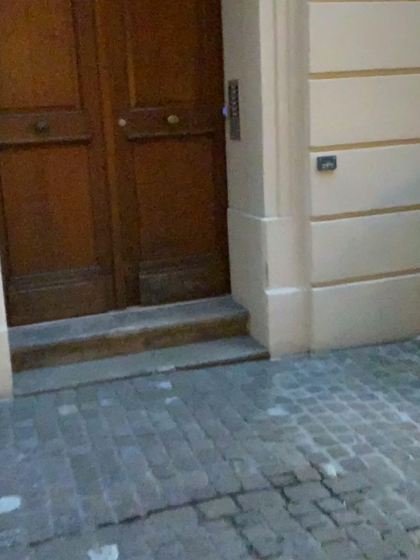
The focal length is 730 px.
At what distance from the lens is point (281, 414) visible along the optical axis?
3376mm

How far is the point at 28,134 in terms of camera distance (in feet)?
12.8

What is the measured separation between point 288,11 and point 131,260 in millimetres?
1631

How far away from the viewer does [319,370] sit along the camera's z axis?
389 centimetres

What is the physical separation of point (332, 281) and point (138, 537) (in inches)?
80.8

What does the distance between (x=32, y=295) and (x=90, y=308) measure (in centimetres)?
35

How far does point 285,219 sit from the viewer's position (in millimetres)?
3909

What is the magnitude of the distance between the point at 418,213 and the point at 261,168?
970 millimetres

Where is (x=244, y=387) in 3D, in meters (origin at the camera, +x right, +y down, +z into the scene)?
(0.17, 0.54, 3.70)

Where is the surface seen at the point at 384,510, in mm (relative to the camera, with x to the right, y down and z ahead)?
(599, 791, 2559)

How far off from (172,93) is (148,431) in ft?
6.45

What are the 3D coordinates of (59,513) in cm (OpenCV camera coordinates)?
(-53, 83, 261)

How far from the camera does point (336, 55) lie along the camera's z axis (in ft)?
12.4

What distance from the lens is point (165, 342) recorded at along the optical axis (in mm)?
4135

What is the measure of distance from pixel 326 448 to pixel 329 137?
1671 mm

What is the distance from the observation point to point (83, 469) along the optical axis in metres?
2.91

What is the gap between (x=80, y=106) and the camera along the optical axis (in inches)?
157

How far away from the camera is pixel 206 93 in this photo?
4215 mm
